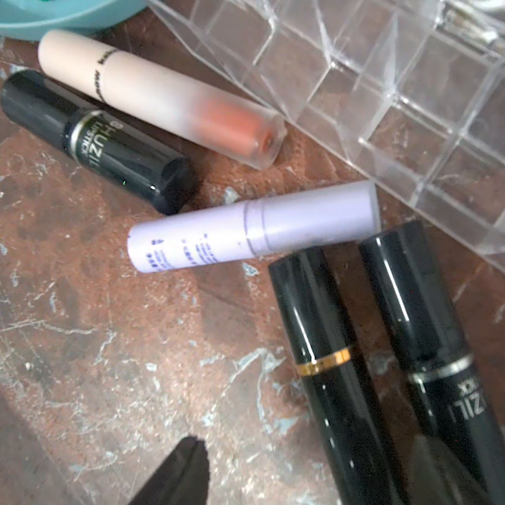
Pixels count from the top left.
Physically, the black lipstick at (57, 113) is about 8 centimeters in length.
